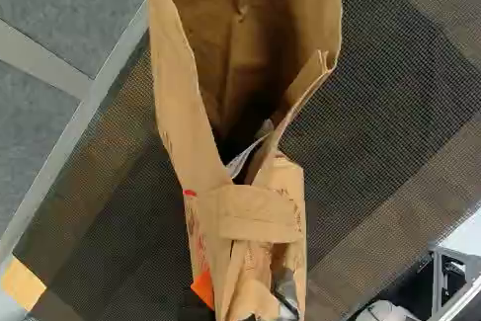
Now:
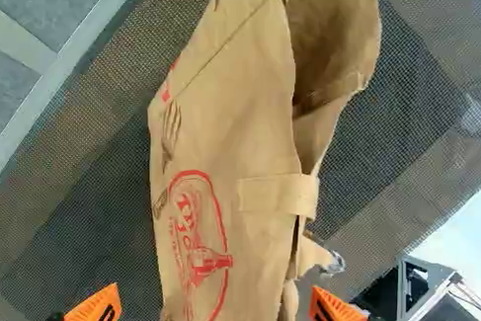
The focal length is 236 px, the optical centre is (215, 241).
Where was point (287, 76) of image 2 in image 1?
moved
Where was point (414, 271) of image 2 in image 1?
[451, 264]
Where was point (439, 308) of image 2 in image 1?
[477, 302]
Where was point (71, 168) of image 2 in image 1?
[109, 179]
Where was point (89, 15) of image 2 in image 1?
[118, 44]
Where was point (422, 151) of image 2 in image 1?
[446, 140]
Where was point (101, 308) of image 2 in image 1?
moved
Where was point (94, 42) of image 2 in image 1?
[124, 67]
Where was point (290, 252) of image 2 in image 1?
moved
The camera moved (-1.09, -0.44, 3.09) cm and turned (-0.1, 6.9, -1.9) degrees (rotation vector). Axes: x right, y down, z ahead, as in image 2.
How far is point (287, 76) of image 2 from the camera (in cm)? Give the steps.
Same point in image 1: it moved, so can't triangulate
Estimated depth ~ 10.5 cm
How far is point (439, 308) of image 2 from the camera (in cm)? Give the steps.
Same point in image 1: (477, 302)
Lens distortion: too large to triangulate
Estimated depth ~ 57.4 cm
